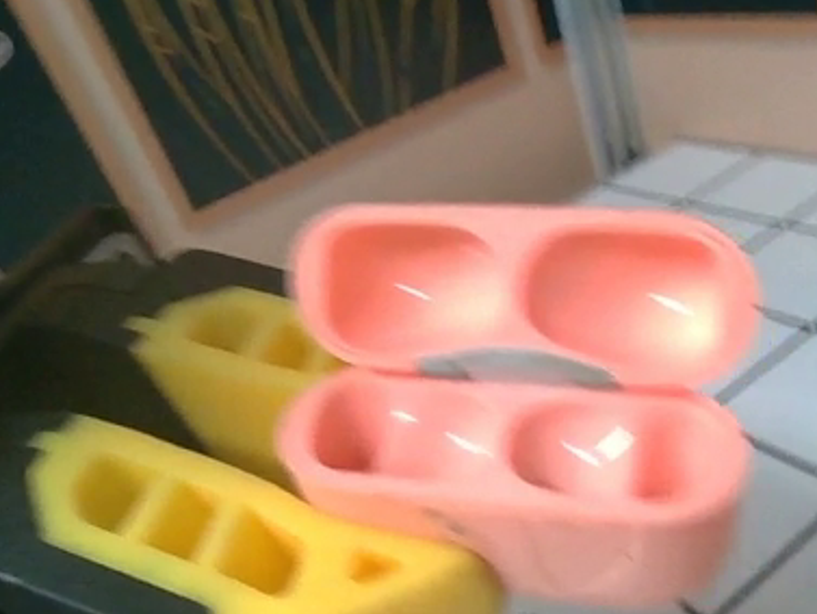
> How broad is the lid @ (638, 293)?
1.8cm.
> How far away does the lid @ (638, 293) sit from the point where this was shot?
10.9cm.
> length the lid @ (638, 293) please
6.0cm.
